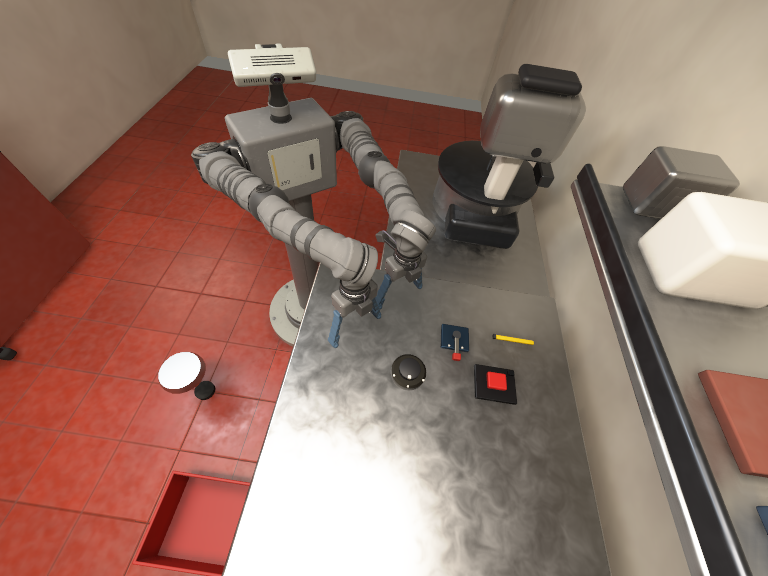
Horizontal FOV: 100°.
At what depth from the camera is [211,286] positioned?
216.7 centimetres

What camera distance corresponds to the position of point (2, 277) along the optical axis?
1.759m

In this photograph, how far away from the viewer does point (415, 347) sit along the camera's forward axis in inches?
42.51

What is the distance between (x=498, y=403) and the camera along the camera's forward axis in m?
1.001

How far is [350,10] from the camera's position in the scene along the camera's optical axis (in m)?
3.427

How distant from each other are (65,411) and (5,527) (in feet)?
1.587

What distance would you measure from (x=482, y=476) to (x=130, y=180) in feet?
10.701

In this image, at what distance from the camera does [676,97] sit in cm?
103.2

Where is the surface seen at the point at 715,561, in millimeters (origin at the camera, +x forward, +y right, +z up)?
(409, 421, -347)

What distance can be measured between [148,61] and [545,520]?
451.2cm

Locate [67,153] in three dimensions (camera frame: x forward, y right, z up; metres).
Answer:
(2.508, -2.464, 1.047)

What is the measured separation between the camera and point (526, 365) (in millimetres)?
1081

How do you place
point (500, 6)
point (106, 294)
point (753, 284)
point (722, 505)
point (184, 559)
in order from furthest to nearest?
point (500, 6)
point (106, 294)
point (184, 559)
point (753, 284)
point (722, 505)

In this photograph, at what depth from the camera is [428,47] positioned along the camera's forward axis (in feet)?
11.834

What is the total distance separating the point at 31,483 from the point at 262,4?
14.613 feet

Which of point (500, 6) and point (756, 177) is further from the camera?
point (500, 6)

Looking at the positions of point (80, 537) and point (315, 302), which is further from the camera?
point (80, 537)

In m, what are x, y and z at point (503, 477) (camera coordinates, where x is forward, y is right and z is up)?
(0.888, 0.329, -0.522)

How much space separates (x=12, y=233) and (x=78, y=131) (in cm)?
129.4

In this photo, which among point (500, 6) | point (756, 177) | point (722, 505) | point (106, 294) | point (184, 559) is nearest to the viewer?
point (722, 505)

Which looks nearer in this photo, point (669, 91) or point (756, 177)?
point (756, 177)

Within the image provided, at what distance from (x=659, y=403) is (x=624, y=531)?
0.753 meters

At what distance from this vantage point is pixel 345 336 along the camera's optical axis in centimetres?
107.8
